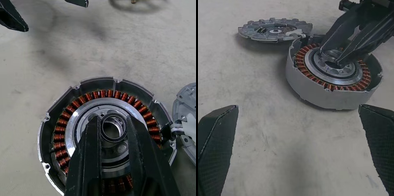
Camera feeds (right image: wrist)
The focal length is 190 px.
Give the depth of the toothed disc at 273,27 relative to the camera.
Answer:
21.6 centimetres
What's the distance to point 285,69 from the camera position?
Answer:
18.7 centimetres
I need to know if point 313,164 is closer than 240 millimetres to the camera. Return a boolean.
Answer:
True
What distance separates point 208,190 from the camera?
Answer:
6.3 centimetres
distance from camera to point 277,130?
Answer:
14.2 centimetres
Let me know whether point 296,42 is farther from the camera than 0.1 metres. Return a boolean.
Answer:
True
